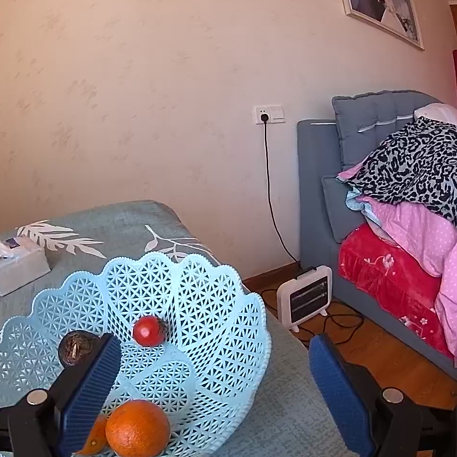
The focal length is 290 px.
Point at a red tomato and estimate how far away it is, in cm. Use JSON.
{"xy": [148, 330], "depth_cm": 22.8}
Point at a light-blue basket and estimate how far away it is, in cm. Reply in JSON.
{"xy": [203, 377], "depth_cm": 19.9}
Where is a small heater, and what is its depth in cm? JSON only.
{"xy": [303, 298], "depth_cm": 126.3}
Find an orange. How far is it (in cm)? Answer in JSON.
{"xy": [137, 431], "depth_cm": 13.6}
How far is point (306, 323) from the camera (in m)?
1.315
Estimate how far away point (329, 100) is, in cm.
134.8
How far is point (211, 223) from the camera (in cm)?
135.3
